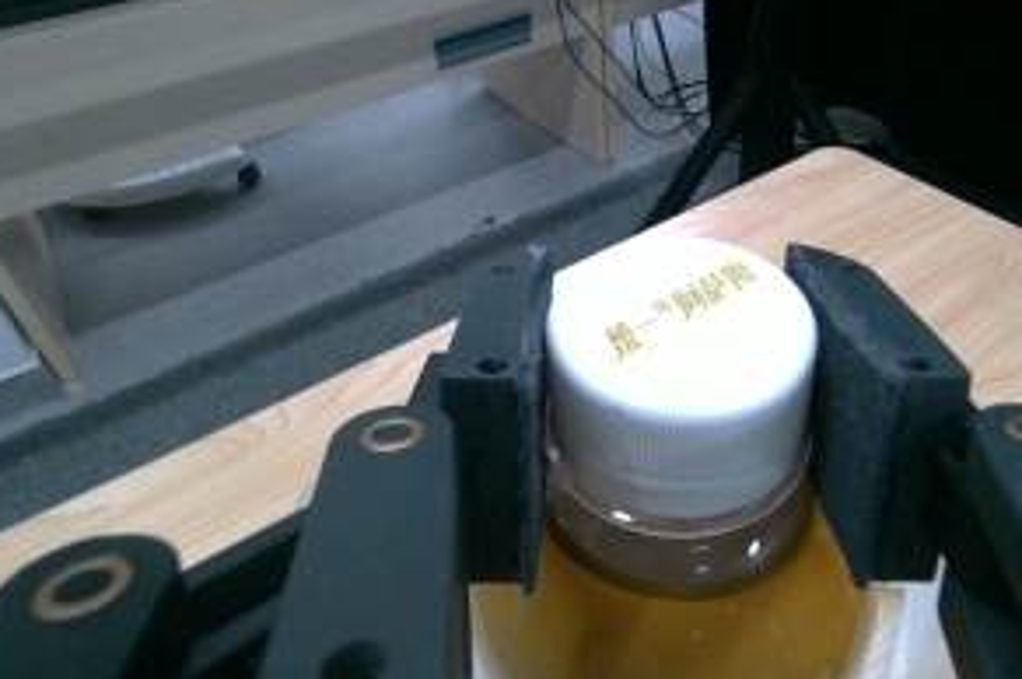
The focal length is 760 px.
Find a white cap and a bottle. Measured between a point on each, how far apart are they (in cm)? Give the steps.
White cap: at (677, 316), depth ≈ 8.7 cm
Bottle: at (698, 593), depth ≈ 8.1 cm
Offset across the image ≈ 2.9 cm
Depth offset = 8.7 - 8.1 = 0.6 cm
Total distance = √(offset across the image² + depth offset²) = √(2.9² + 0.6²) = 3.0 cm
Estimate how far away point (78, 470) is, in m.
1.174
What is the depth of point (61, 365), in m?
1.293
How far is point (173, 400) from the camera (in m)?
1.277
